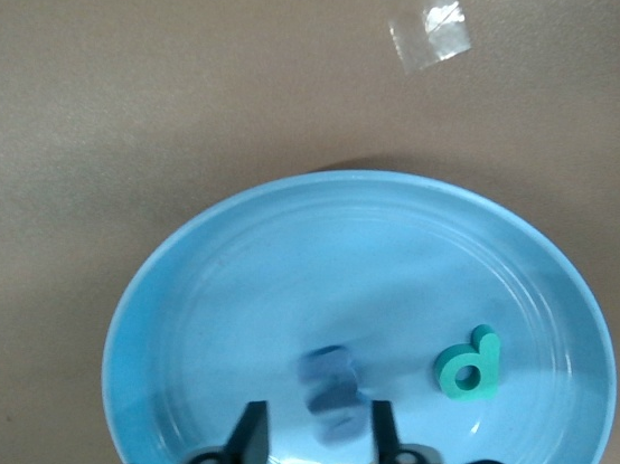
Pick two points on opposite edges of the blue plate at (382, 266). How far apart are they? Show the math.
Physical size ≈ 18.4 cm
Edges: (103, 366), (605, 326)
Size in pixels = sqrt((605 - 103)^2 + (366 - 326)^2) = 504 px
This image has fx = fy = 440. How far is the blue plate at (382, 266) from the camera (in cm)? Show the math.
Distance from the camera = focal length * physical size / size in pixels = 440 * 18.4 / 504 = 16.1 cm
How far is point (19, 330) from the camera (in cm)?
18.9
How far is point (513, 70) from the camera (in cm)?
14.7
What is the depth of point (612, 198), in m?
0.161
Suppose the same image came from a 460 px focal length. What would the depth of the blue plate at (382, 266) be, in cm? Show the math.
Distance from the camera = focal length * physical size / size in pixels = 460 * 18.4 / 504 = 16.8 cm
